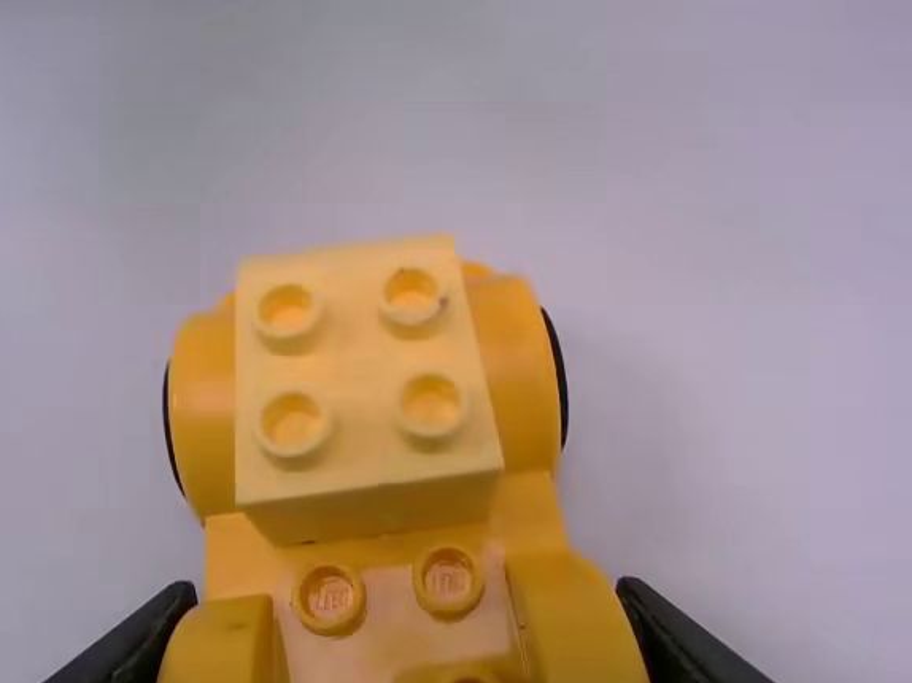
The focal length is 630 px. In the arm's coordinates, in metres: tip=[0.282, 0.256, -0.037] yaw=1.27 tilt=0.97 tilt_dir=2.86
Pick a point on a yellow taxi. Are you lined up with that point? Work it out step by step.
Yellow taxi: at (370, 374)
Spot straight below the gripper: (409, 617)
Error right in the image ≈ -0.005 m
Error up in the image ≈ 0.025 m
Image right, in the arm's axes = (cos(yaw), sin(yaw)) = (cos(1.27), sin(1.27)) = (0.296, 0.955)
Image up, in the arm's axes = (-sin(yaw), cos(yaw)) = (-0.955, 0.296)
Move = error right · image right + error up · image up = -0.005 · (0.296, 0.955) + 0.025 · (-0.955, 0.296) = (-0.025, 0.003) m
Target = tip + move = (0.282, 0.256) + (-0.025, 0.003) = (0.257, 0.259) m
Length of the move = √((-0.025)² + 0.003²) = 0.025 m
Lined up (within 0.02 m)? 0.025 ≥ 0.02, so no
